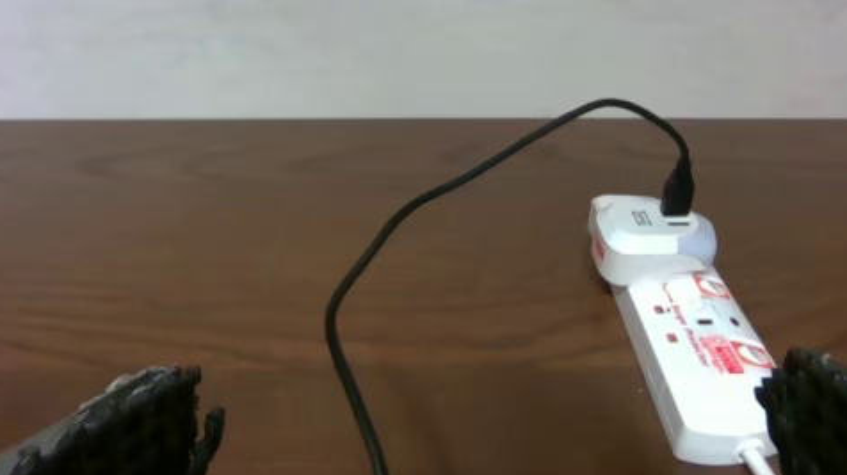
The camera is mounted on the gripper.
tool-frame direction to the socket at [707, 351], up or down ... down
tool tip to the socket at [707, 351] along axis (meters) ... 0.169
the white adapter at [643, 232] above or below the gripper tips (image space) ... above
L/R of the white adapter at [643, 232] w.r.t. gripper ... right
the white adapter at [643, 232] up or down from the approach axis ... down
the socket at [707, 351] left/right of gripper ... right
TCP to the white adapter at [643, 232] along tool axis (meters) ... 0.229
